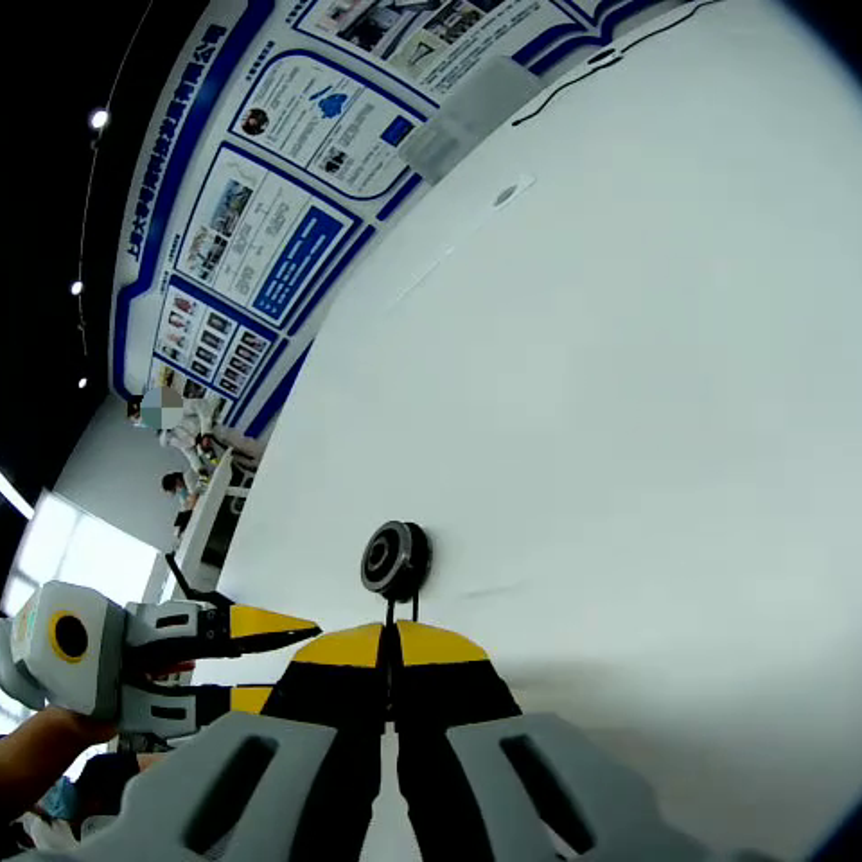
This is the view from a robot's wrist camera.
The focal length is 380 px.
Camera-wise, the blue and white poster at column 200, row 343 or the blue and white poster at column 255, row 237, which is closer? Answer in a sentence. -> Between the blue and white poster at column 200, row 343 and the blue and white poster at column 255, row 237, the one closer to the camera is the blue and white poster at column 255, row 237.
